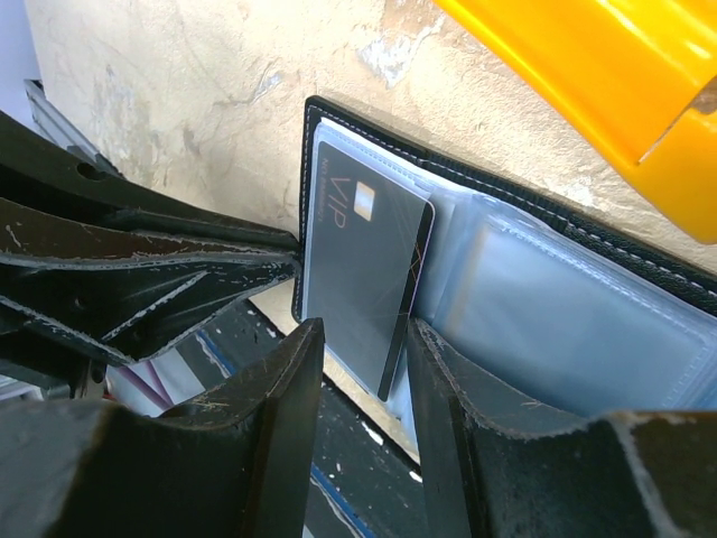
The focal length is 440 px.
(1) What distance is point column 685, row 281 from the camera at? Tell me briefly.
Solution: Roughly 0.088 metres from the viewpoint.
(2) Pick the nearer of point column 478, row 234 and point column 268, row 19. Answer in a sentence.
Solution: It looks like point column 478, row 234 is nearer.
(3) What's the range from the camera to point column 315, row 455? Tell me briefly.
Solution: Looks like 0.234 metres.
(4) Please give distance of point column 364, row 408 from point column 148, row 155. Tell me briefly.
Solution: Close to 0.238 metres.
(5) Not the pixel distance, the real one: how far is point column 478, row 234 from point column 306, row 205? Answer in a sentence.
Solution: I'd say 0.076 metres.
